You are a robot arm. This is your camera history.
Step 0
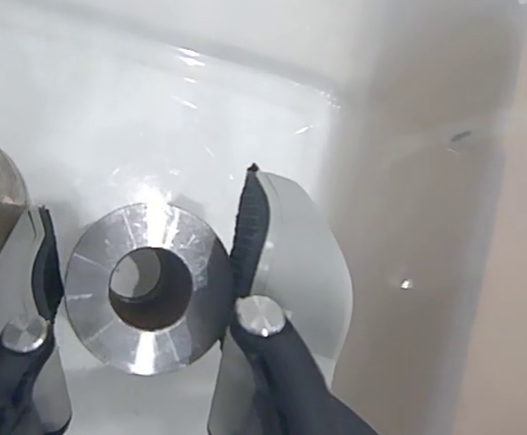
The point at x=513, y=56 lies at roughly 11.3 cm from the camera.
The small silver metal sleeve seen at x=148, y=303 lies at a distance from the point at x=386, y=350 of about 6.5 cm.
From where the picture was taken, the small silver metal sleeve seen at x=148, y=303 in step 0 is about 10.6 cm away.
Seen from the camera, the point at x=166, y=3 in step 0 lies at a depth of 13.8 cm.
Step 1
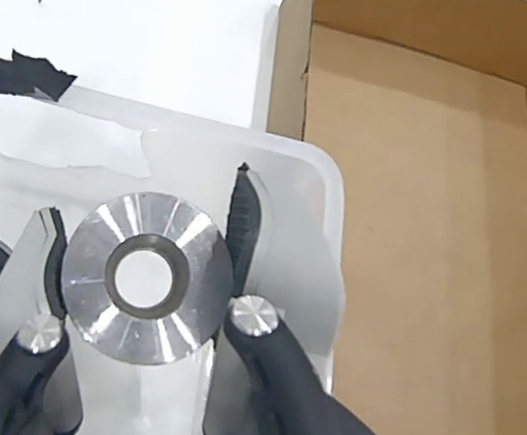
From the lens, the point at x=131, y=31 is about 30.7 cm away.
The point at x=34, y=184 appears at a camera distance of 24.1 cm.
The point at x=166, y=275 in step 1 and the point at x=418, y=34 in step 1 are 32.4 cm apart.
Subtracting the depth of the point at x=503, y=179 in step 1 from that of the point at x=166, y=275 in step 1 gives -26.3 cm.
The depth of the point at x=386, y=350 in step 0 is 13.2 cm.
